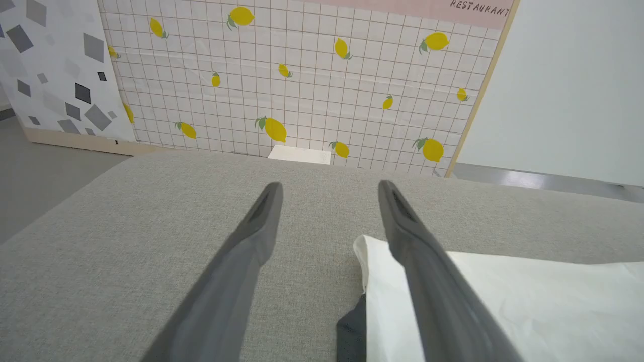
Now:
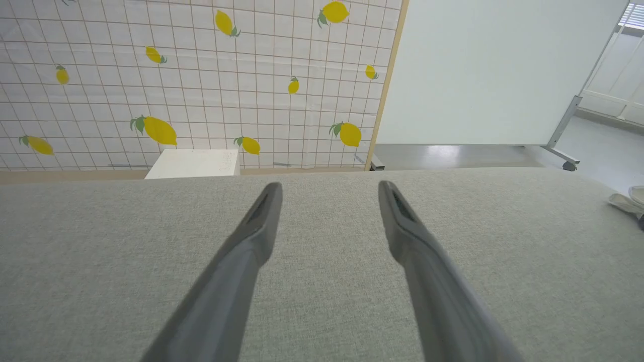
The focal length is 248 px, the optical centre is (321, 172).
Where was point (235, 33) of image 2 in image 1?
[348, 57]
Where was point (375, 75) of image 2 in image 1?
[465, 98]
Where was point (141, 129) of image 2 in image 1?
[261, 127]
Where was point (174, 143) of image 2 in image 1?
[283, 140]
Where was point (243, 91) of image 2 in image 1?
[345, 103]
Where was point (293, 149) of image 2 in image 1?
[377, 157]
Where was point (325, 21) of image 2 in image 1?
[425, 49]
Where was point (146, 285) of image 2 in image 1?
[325, 217]
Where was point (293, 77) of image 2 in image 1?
[388, 95]
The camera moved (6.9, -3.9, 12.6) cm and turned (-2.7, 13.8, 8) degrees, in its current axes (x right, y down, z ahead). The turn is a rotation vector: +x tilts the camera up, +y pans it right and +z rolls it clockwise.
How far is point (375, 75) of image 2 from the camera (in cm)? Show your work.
Match in image 1: (465, 98)
Lens distortion: small
With the camera's turn undone = (465, 98) rotated by (2.7, -13.8, -8) degrees = (384, 79)
Disparity in x = 384 - 375 = 9 px, too small to triangulate
Depth: about 77.7 cm
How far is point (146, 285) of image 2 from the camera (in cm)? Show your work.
Match in image 1: (325, 217)
Lens distortion: small
With the camera's turn undone = (325, 217) rotated by (2.7, -13.8, -8) degrees = (270, 209)
Disparity in x = 270 - 146 = 124 px
Pixels from centre = 270 - 321 = -51 px
Depth = (focal length * move right - pixels from centre * move ahead) / disparity = (248 * 6.9 - (-51) * 12.6) / 124 = (1711.2 - (-642.6)) / 124 = 2353.8 / 124 = 19.0 cm
